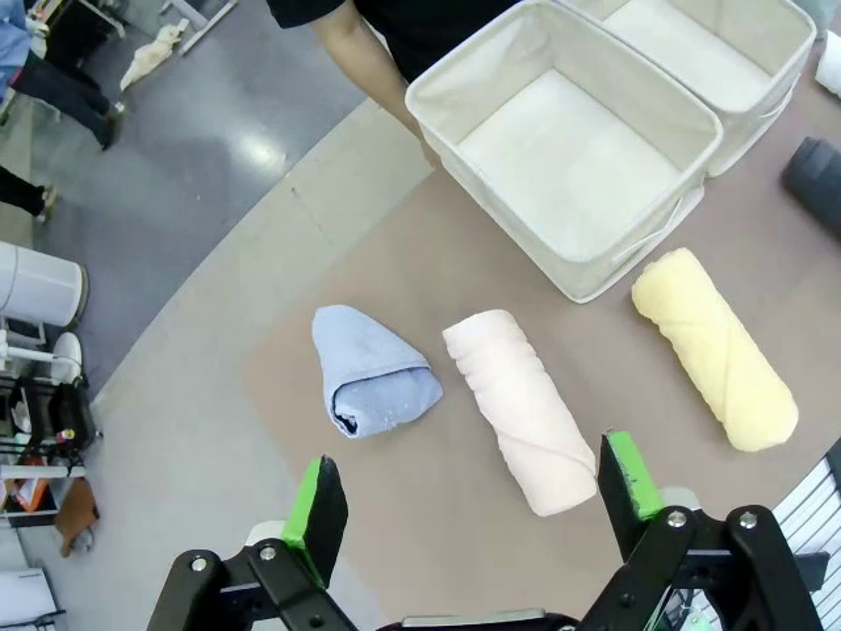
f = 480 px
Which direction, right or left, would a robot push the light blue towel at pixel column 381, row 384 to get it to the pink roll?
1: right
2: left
1
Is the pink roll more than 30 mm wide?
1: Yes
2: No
1
